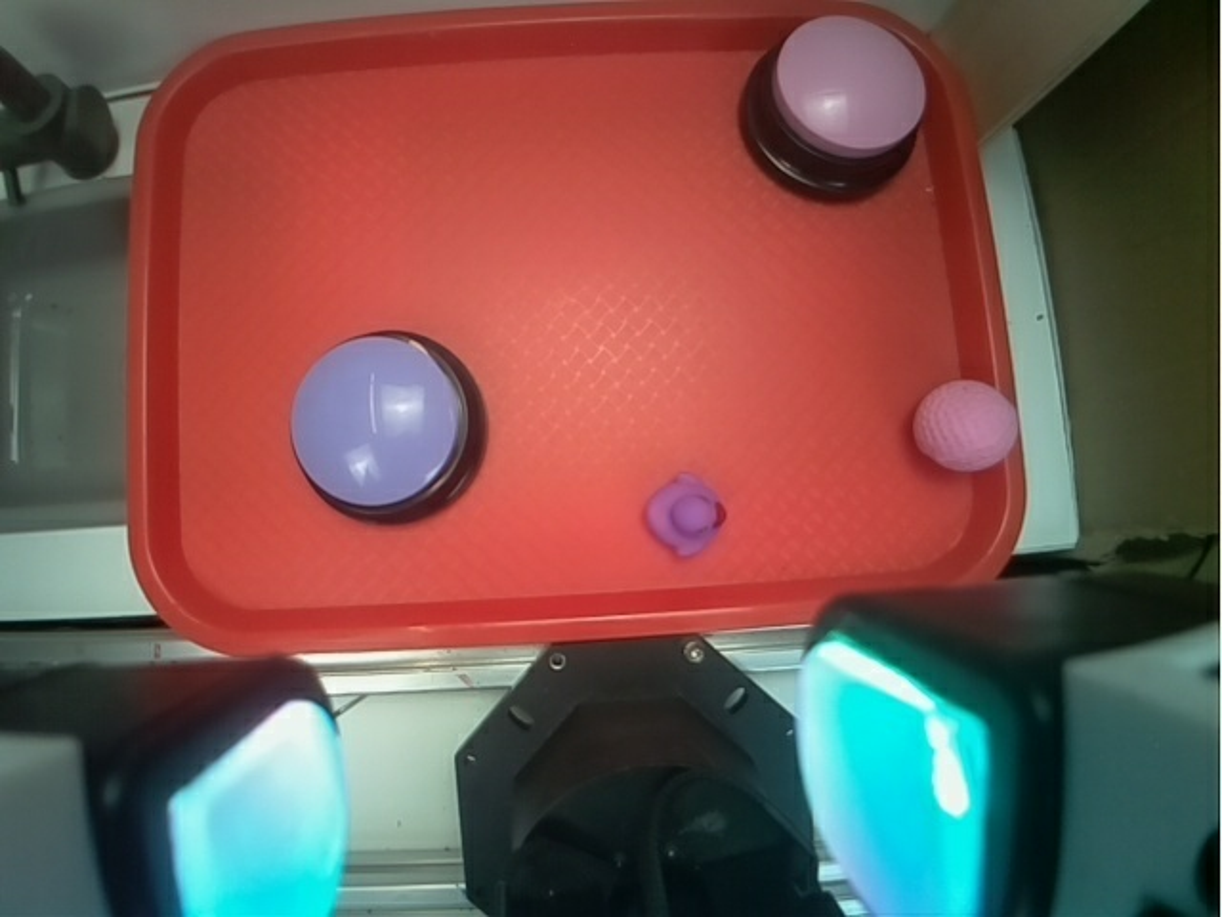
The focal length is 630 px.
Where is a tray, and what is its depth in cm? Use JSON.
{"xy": [571, 249], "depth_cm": 29.6}
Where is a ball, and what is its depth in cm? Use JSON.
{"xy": [967, 423], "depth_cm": 25.6}
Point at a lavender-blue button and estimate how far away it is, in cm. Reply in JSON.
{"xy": [379, 419], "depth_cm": 24.9}
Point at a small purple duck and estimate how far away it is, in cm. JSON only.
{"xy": [684, 512], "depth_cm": 26.4}
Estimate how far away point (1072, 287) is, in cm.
29.0
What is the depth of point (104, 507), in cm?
28.4
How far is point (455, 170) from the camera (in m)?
0.298
